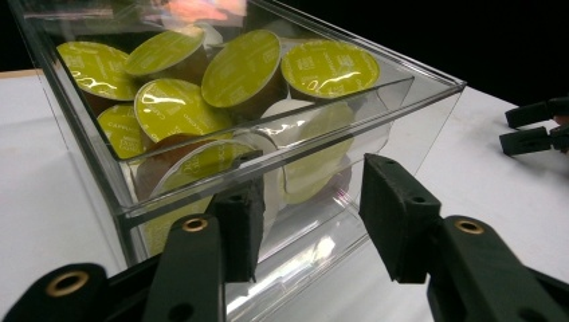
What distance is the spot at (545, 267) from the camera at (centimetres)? ~22.7 centimetres
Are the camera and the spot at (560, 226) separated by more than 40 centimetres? no
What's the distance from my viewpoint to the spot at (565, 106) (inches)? ~14.6 inches
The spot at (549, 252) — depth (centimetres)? ~24.0 centimetres
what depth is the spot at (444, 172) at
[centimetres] ~32.1 centimetres
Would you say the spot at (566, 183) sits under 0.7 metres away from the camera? yes
